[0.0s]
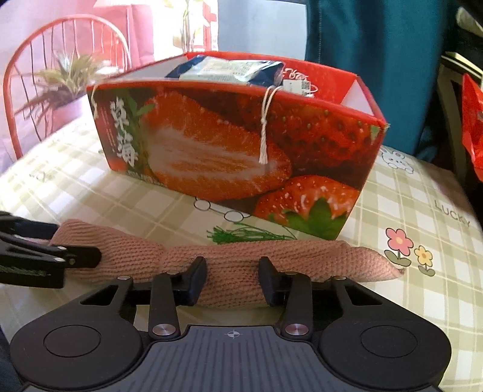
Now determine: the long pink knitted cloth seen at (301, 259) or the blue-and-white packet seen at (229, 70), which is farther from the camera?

blue-and-white packet

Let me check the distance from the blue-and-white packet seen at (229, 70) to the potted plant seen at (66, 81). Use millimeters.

480

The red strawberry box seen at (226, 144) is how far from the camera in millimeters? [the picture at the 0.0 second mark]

178

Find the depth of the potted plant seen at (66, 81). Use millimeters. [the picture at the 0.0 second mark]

390

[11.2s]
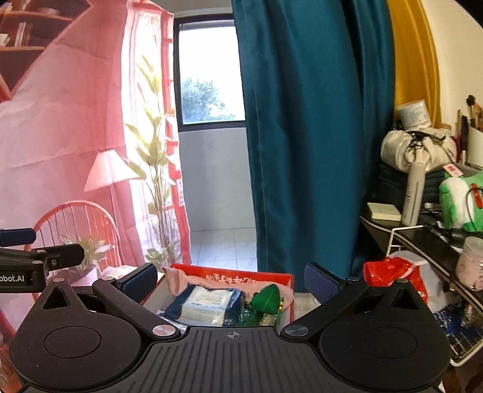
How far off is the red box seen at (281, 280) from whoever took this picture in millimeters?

495

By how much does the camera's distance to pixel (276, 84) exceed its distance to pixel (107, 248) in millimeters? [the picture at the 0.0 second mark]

66

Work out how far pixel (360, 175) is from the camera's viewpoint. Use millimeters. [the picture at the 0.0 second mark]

145

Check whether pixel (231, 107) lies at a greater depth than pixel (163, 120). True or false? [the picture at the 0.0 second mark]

false

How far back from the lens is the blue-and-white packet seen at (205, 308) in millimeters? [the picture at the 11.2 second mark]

418

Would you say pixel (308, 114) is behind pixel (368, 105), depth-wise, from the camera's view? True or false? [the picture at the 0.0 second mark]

false

